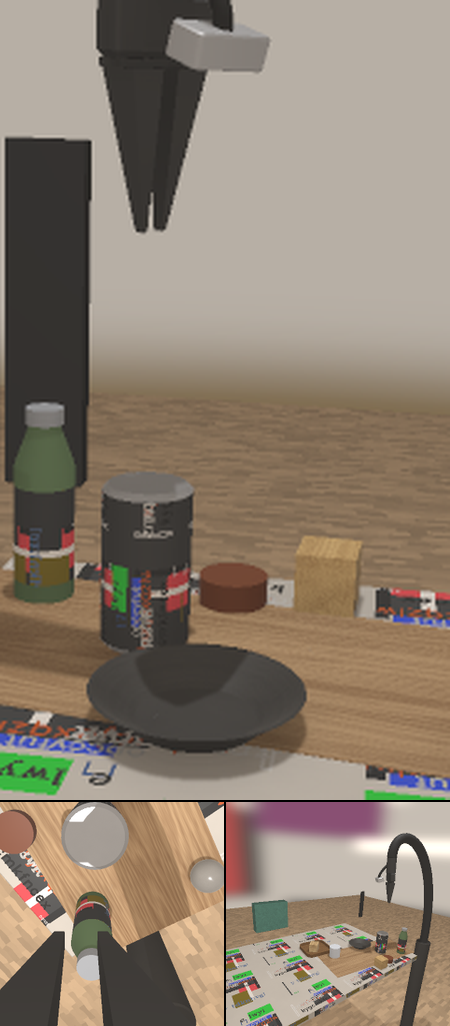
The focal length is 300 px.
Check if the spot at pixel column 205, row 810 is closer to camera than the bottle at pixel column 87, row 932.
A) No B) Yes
A
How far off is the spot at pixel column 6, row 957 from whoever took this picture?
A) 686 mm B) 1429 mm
B
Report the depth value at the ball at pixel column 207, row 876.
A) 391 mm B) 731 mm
A
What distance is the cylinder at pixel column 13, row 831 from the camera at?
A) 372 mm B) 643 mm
A
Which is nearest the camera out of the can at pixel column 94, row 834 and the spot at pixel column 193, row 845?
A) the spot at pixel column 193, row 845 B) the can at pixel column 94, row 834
B
